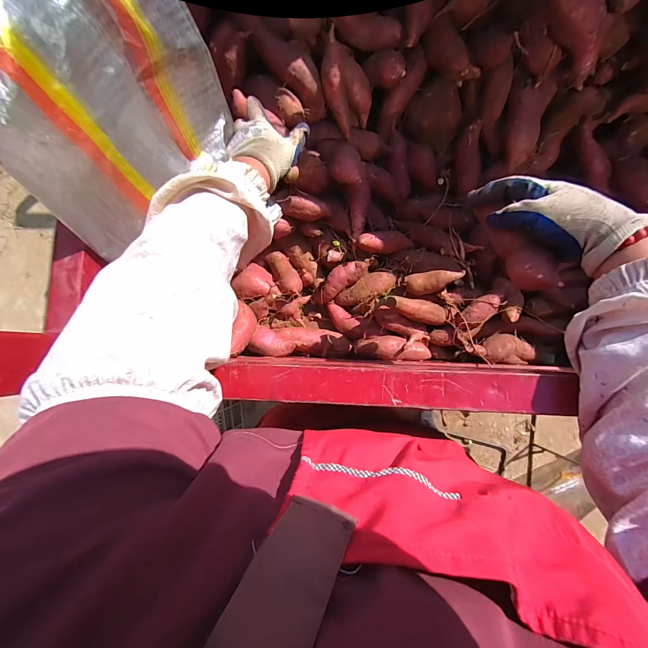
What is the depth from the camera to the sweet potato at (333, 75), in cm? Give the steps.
Edge pixels: (330, 25), (347, 139)
True span across the line of sight ~ 19.3 cm
Span in the image = sqrt((347 - 330)**2 + (139 - 25)**2) = 115 px
Focal length ~ 320 px
Distance = focal length * true span / span in the image = 320 * 19.3 / 115 = 53.7 cm
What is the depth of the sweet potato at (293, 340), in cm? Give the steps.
Edge pixels: (248, 342), (351, 344)
True span across the line of sight ~ 19.8 cm
Span in the image = sqrt((351 - 248)**2 + (344 - 342)**2) = 103 px
Distance = focal length * true span / span in the image = 320 * 19.8 / 103 = 61.5 cm
